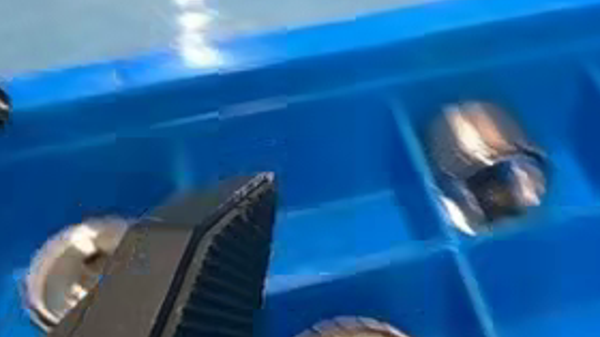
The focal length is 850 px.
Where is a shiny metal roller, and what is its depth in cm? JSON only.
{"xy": [489, 166], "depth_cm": 21.3}
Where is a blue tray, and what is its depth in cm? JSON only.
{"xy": [598, 333], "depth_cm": 21.0}
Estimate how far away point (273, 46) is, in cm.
21.0
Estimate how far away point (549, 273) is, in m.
0.207
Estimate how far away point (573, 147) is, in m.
0.247
